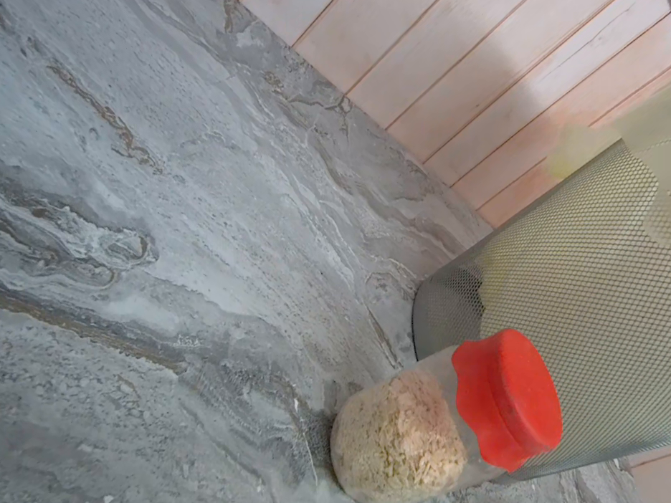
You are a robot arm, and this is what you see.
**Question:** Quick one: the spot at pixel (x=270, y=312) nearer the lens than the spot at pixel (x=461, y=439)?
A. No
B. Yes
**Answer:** A

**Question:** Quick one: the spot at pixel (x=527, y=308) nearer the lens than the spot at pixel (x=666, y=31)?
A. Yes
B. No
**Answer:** A

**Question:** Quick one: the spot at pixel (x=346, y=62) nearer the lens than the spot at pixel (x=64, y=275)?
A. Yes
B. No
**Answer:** B

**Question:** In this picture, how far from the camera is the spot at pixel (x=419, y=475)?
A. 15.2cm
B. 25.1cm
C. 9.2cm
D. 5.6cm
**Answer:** B

